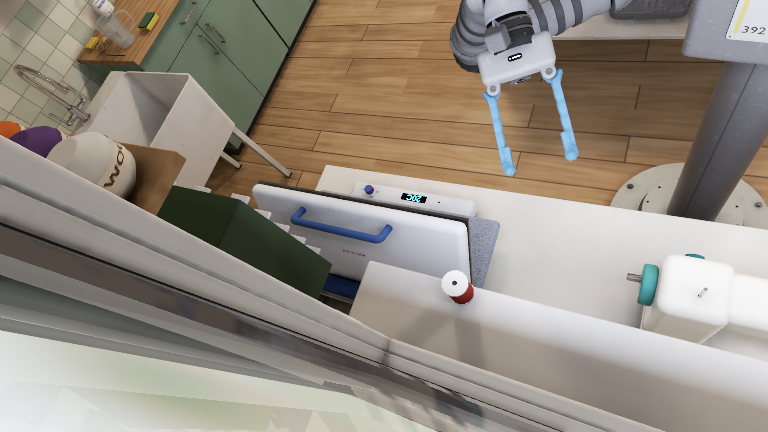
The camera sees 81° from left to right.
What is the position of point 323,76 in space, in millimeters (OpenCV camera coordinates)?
(-394, -908, 2914)

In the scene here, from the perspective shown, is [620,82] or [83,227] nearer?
[83,227]

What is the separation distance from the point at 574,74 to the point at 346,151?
1.26 m

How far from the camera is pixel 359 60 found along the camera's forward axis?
2851 millimetres

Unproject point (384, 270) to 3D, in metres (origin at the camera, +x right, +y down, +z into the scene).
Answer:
(0.001, 0.095, 0.779)

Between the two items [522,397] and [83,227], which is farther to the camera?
[522,397]

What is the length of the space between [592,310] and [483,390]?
636 mm

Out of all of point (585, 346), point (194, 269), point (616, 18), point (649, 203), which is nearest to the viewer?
point (194, 269)

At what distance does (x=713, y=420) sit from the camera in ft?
1.75

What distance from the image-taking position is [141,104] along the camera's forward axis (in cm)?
223.8

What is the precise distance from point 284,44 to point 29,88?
1434 mm

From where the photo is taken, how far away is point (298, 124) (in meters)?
2.81

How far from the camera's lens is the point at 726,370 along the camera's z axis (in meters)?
0.55

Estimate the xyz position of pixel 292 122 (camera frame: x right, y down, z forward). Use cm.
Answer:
(-58.0, -59.3, 284.0)

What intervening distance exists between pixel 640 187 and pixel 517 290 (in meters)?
1.04

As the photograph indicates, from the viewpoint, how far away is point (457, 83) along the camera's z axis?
248.1cm

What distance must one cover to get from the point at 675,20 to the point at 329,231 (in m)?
1.75

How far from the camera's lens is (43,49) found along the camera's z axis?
221.3 cm

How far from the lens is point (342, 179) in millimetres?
1509

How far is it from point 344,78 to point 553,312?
245.6 cm

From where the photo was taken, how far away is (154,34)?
7.146 feet

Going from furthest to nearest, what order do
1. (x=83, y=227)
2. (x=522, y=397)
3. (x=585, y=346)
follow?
(x=585, y=346), (x=522, y=397), (x=83, y=227)
